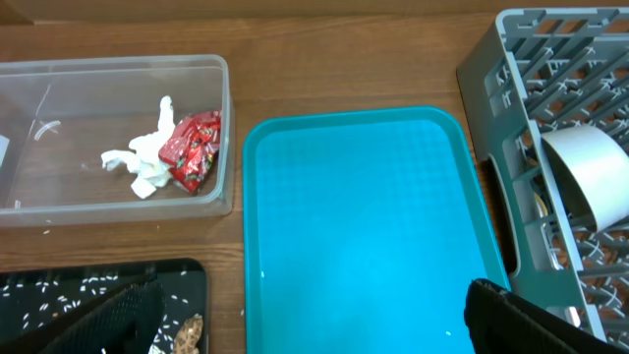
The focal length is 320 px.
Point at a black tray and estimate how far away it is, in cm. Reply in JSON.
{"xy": [98, 280], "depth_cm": 37.6}
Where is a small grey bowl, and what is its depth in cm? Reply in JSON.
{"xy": [588, 172], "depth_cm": 29.9}
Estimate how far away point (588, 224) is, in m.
0.325
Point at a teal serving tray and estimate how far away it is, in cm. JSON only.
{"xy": [364, 226], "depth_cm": 40.4}
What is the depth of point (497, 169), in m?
0.400
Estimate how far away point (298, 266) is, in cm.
38.6
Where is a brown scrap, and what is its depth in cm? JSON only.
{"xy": [187, 333], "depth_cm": 33.2}
